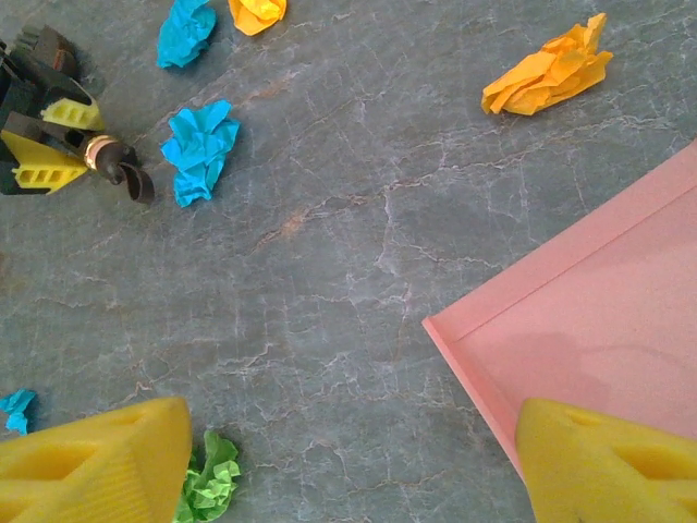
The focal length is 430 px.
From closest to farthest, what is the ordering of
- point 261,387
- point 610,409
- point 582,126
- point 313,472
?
1. point 610,409
2. point 582,126
3. point 313,472
4. point 261,387

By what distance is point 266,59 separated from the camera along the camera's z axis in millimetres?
295

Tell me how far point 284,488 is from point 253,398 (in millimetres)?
51

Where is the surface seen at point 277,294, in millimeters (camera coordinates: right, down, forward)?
(-45, 22, 252)

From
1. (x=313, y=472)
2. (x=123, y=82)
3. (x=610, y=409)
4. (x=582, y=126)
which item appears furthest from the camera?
(x=123, y=82)

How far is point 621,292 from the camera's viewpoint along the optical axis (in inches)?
7.05

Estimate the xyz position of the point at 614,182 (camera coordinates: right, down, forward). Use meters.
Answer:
(0.118, -0.034, 0.190)

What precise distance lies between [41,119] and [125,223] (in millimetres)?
85

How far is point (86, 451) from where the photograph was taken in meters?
0.069

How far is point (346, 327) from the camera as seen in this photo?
229 mm

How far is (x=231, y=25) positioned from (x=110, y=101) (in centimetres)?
13.1

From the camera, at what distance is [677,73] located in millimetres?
189

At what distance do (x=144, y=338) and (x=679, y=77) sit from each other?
1.096 ft

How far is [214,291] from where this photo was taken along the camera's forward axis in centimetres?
27.2

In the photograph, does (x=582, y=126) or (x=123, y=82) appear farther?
(x=123, y=82)

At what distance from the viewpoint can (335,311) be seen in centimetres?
23.4

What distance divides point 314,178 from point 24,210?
0.989ft

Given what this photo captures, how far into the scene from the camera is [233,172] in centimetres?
28.6

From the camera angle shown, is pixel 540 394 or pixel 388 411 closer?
pixel 540 394

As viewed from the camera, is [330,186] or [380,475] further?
[330,186]

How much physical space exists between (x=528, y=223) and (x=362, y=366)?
0.358 ft

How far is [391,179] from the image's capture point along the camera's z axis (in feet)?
0.775

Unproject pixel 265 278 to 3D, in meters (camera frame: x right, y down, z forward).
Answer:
(-0.053, 0.012, 0.258)
